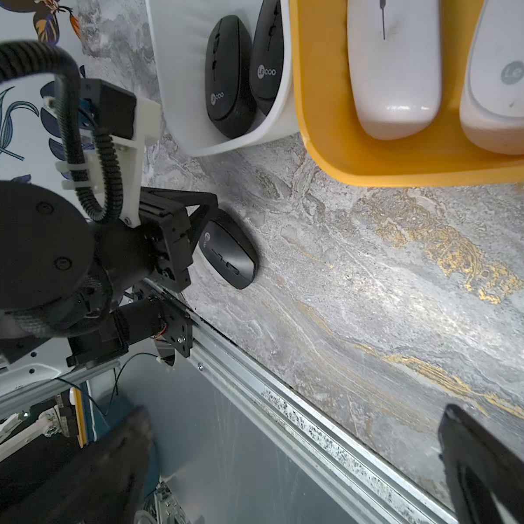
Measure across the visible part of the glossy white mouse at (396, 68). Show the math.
True span ~ 5.3 cm
Edges: (349, 70), (441, 67)
Span in pixels = sqrt((441 - 349)**2 + (70 - 67)**2) = 92 px
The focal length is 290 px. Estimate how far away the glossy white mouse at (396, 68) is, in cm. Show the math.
Distance from the camera = focal length * true span / span in pixels = 290 * 5.3 / 92 = 16.7 cm
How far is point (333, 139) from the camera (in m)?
0.180
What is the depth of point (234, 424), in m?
0.436
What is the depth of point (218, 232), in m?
0.328
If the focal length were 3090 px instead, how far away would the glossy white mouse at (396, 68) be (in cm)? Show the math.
Distance from the camera = focal length * true span / span in pixels = 3090 * 5.3 / 92 = 178.0 cm
